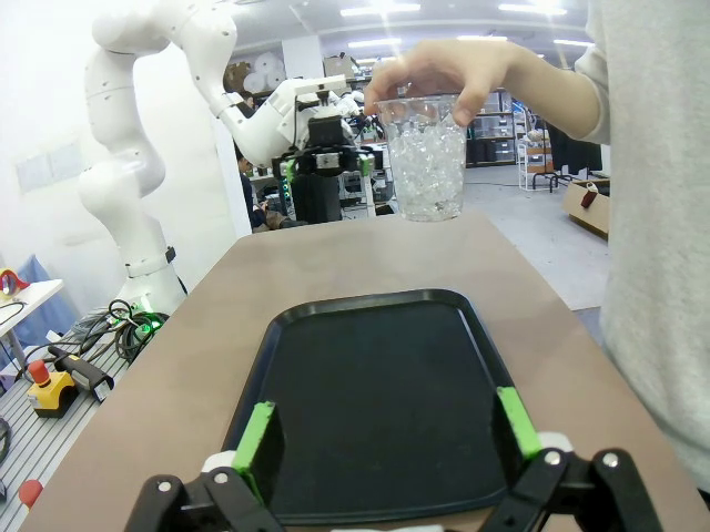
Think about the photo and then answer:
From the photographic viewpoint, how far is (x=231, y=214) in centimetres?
188.7

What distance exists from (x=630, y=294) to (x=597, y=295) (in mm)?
2184

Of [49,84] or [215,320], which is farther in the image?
[49,84]

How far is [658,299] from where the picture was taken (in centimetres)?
26.2

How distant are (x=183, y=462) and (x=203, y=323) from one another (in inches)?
11.28

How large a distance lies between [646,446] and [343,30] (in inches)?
243.79

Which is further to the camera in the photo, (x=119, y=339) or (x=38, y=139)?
(x=38, y=139)

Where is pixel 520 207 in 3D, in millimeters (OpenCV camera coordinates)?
(1775, -728, 3847)

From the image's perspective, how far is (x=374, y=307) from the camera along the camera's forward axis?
526 millimetres

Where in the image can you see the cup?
[427,155]

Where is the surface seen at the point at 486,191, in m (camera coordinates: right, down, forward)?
(1.672, -1.056, 4.600)

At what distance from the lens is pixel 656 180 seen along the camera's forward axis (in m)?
0.25

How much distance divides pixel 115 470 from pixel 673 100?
567 millimetres

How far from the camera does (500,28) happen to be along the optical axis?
4.82m

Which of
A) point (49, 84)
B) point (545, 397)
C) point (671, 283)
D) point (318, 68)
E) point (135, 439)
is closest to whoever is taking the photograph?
point (671, 283)

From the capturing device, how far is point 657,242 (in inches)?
10.21

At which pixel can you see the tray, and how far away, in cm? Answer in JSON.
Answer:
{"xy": [383, 400], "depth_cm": 35.7}

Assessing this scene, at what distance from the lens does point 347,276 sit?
646 mm

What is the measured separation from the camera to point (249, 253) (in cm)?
86.6
